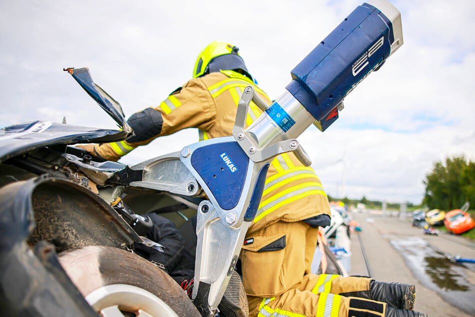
Question: which one closer to camera, the black boot at column 388, row 294 or the yellow-green helmet at column 219, row 59?
Answer: black boot

Question: which one closer to camera, the spot at column 270, row 222 or the spot at column 363, row 32?
Answer: spot at column 363, row 32

Question: which one closer to camera, the spot at column 249, row 181 or the firefighter at column 277, row 206?
Answer: spot at column 249, row 181

Question: How far is the yellow-green helmet at column 219, row 59 located from the black boot at column 388, row 294 in m? Leave out the unit.
Answer: 1.46

